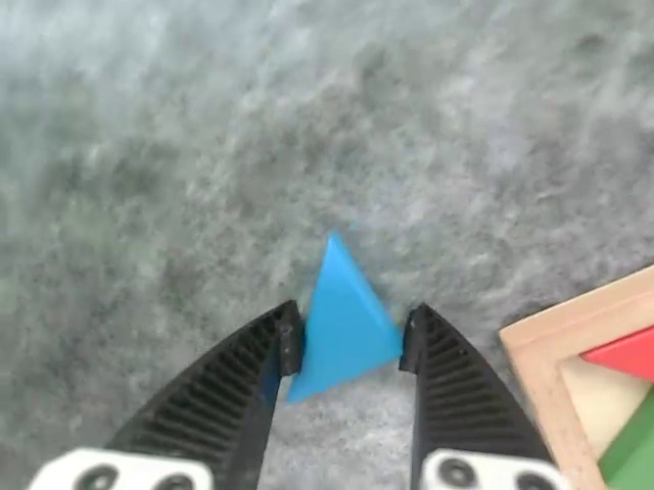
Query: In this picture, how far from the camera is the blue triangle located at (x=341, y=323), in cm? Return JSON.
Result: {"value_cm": 12.2}
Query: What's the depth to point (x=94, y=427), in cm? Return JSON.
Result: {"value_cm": 14.3}
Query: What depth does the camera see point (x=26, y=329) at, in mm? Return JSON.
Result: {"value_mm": 133}
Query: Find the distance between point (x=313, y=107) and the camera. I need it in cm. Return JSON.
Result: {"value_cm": 11.1}
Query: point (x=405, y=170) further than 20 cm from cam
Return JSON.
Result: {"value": false}
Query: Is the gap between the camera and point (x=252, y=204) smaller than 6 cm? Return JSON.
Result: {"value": false}
